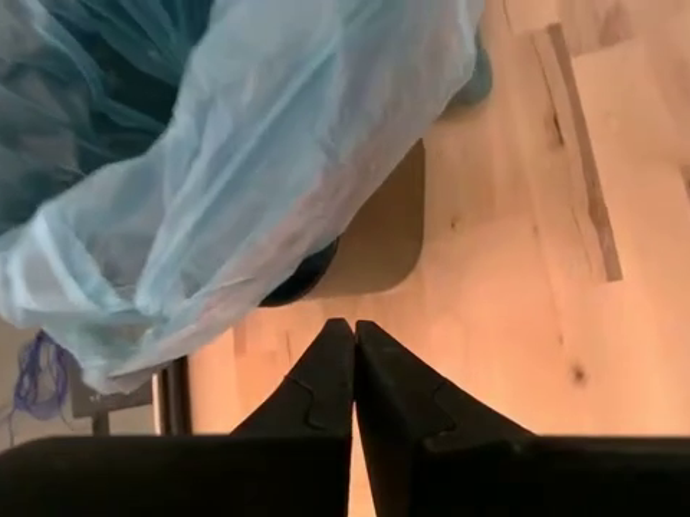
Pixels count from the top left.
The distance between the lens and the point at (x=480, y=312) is 34.7 cm.
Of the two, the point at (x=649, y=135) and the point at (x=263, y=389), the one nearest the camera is the point at (x=649, y=135).
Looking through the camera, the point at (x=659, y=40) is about 33.3 cm away.
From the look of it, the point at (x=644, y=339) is 31.1 cm from the camera.
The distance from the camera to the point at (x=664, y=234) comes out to 31.5 cm.
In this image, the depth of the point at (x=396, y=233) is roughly 32.8 cm.
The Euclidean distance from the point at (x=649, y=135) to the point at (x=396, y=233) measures 18.3 cm.
